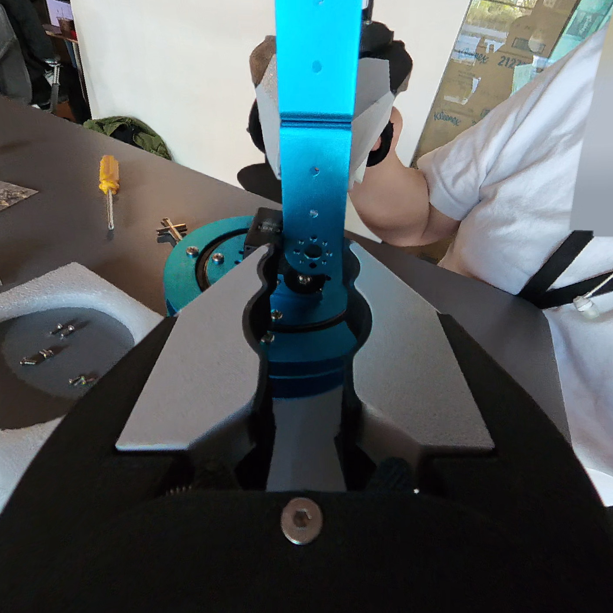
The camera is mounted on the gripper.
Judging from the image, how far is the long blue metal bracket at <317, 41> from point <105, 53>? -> Approx. 352.7 cm.
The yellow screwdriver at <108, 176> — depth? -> Approx. 35.2 cm.
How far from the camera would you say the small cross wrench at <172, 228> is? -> Approx. 31.6 cm.
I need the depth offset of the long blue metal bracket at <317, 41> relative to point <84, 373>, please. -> Approx. -10.9 cm.
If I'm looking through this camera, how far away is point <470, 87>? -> Approx. 189.1 cm.
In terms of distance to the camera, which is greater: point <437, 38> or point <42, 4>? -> Point <42, 4>.
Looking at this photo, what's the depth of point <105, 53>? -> Approx. 260.7 cm.
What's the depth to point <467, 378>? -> Approx. 7.7 cm.
